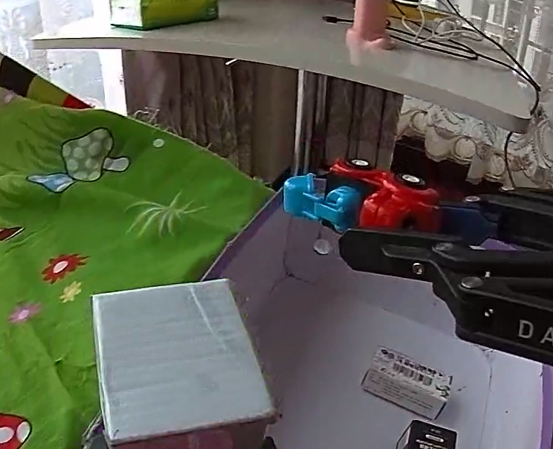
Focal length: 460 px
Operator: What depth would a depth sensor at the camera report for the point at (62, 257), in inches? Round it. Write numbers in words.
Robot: thirteen inches
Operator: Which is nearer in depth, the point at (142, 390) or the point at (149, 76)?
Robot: the point at (142, 390)
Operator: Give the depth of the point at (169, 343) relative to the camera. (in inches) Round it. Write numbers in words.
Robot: four inches
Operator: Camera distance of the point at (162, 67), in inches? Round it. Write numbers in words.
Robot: thirty-nine inches
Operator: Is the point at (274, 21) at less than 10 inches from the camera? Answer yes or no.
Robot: no
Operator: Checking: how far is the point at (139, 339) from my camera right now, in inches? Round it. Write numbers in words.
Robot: four inches
